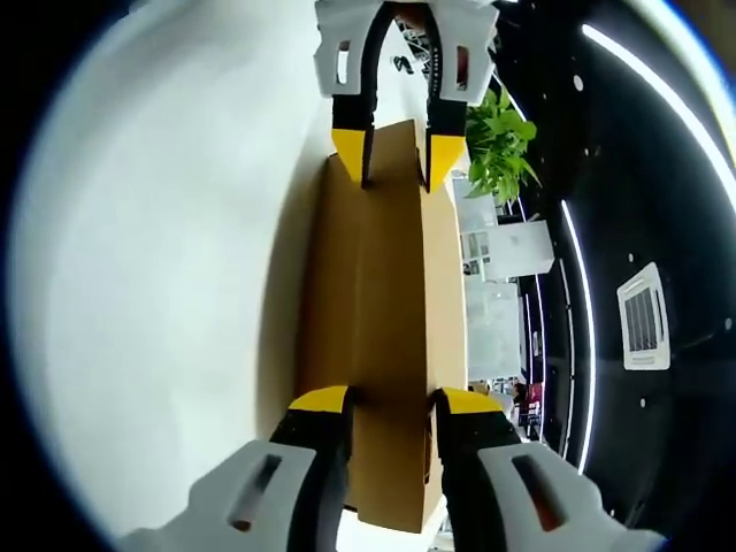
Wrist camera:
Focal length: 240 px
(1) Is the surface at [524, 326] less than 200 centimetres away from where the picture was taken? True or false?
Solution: False.
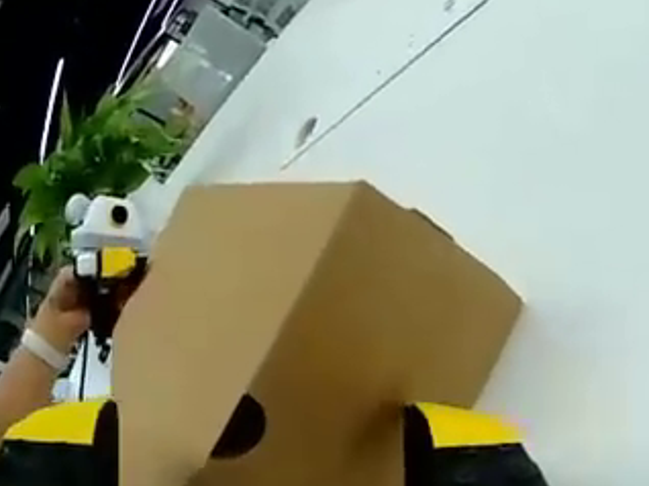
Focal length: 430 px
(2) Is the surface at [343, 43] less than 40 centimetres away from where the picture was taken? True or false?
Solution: False.
